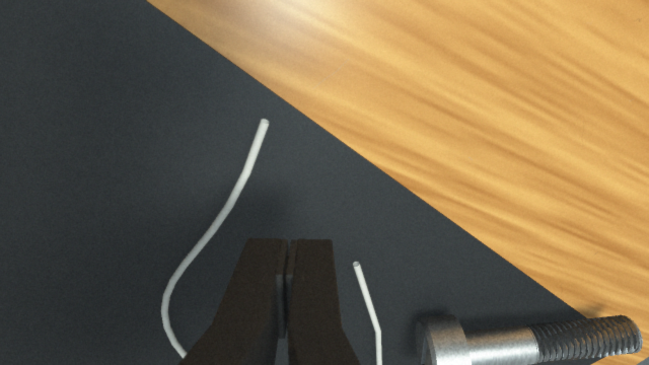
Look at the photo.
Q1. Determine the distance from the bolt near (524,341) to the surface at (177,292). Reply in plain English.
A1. Straight-line distance, the bolt near (524,341) to the surface at (177,292): 17.8 cm.

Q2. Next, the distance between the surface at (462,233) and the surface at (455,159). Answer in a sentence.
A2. Measured point to point, the surface at (462,233) and the surface at (455,159) are 4.3 cm apart.

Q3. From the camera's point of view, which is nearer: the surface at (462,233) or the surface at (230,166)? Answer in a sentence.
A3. Looking at the surface at (462,233) and the surface at (230,166), what sits nearer the lens is the surface at (230,166).

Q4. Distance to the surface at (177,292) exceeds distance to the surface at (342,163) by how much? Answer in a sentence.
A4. In this image, the surface at (177,292) is behind the surface at (342,163) by roughly 3.7 cm.

